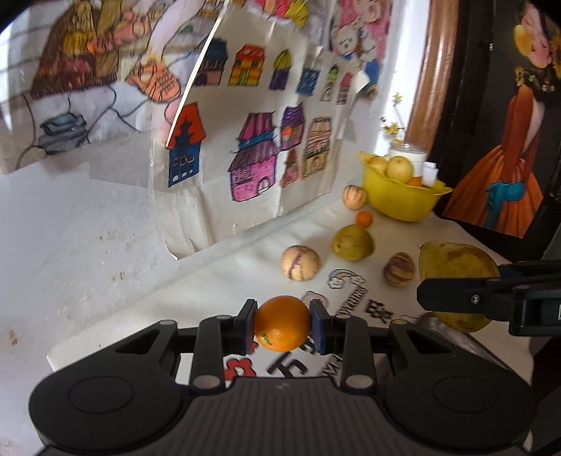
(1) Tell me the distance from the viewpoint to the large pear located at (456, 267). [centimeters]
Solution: From the viewpoint of this photo, the large pear located at (456, 267) is 12.8 centimeters away.
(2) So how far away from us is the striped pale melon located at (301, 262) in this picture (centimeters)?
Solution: In this image, the depth of the striped pale melon located at (301, 262) is roughly 31.4 centimeters.
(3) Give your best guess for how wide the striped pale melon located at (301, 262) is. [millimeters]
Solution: The real width of the striped pale melon located at (301, 262) is roughly 52 millimeters.
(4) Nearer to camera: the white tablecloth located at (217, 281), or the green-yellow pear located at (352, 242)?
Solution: Of the white tablecloth located at (217, 281) and the green-yellow pear located at (352, 242), the camera is closer to the white tablecloth.
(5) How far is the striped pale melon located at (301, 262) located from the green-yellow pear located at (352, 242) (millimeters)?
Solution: As the crow flies, the striped pale melon located at (301, 262) to the green-yellow pear located at (352, 242) is 90 millimeters.
